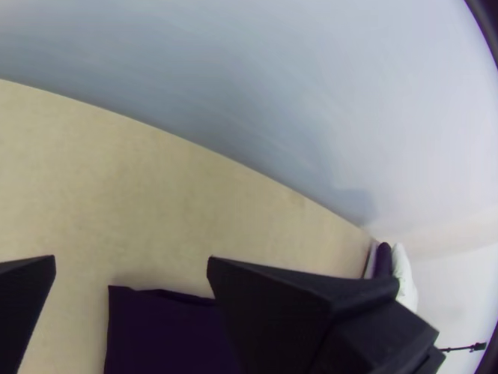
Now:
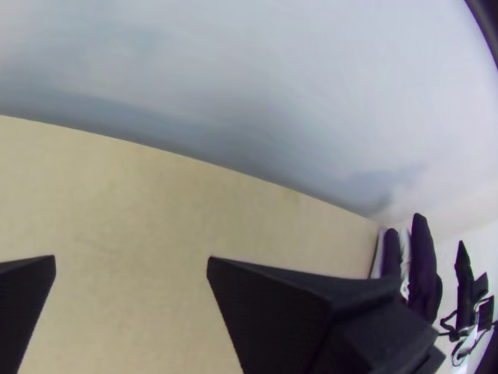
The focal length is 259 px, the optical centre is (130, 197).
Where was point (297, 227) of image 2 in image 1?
[299, 230]
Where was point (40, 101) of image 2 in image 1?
[42, 71]
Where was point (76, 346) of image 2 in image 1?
[73, 345]
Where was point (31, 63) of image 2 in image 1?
[39, 28]
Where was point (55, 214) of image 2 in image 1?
[57, 196]
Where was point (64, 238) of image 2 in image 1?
[65, 224]
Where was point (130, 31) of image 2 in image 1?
[157, 6]
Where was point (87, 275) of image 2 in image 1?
[89, 267]
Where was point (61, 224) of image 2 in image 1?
[62, 208]
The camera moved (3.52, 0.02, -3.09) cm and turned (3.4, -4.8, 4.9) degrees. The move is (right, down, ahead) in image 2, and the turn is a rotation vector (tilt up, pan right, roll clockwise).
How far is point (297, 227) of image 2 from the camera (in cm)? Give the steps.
Match in image 1: (299, 230)
Lens distortion: too large to triangulate
Depth by eye ≈ 35.5 cm
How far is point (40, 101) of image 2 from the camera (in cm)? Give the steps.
Match in image 1: (42, 71)
Lens distortion: too large to triangulate
Depth by eye ≈ 45.9 cm
